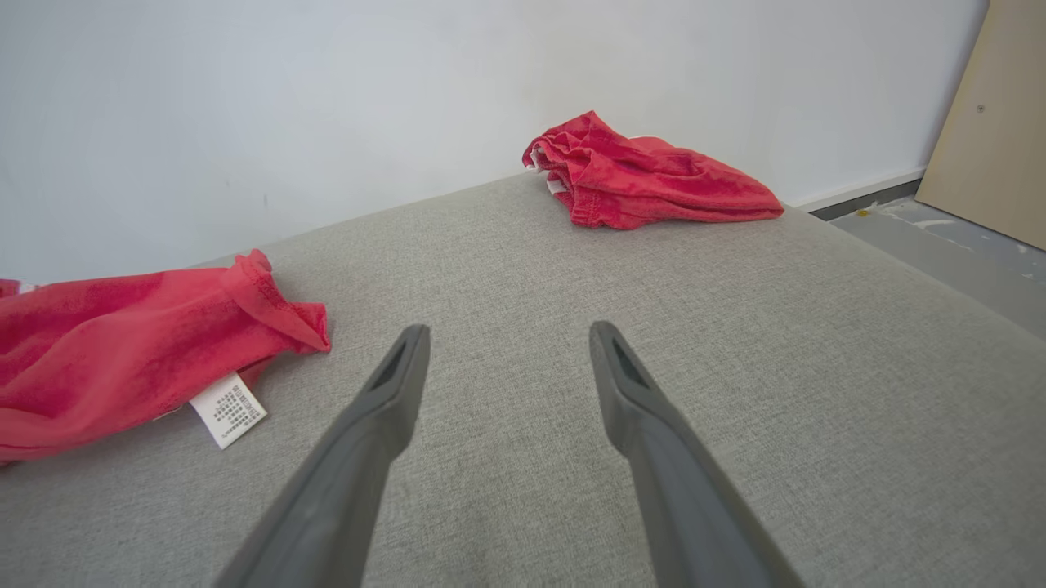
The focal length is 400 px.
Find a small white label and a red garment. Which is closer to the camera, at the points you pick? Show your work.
Small white label: at (230, 411), depth ≈ 19.8 cm
Red garment: at (630, 182), depth ≈ 27.5 cm
Compare the depths: 19.8 < 27.5
Answer: small white label
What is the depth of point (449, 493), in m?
0.16
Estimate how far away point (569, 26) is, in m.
0.52
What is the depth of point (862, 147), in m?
0.74
